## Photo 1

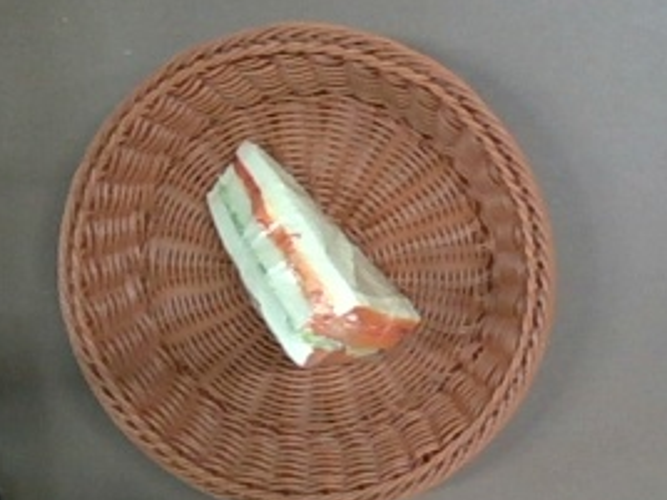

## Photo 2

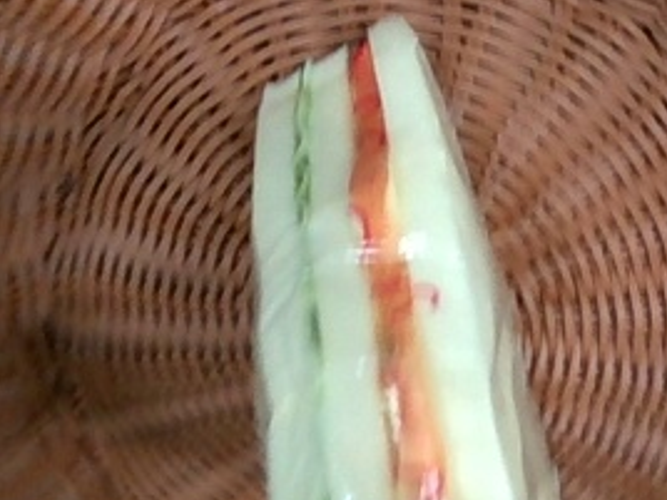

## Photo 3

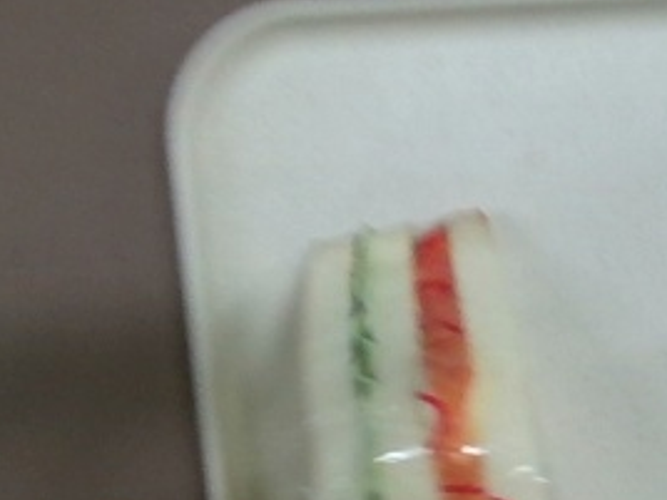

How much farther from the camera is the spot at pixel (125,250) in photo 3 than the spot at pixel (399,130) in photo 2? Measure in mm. 59 millimeters
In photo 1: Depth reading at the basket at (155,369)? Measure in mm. approximately 627 millimeters
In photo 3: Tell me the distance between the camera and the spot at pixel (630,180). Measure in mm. approximately 264 millimeters
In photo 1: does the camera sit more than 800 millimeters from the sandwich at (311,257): no
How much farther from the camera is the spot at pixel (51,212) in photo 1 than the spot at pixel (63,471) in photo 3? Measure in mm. 388 millimeters
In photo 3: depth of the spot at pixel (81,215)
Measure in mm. approximately 267 millimeters
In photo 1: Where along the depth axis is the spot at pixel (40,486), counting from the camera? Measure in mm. approximately 677 millimeters
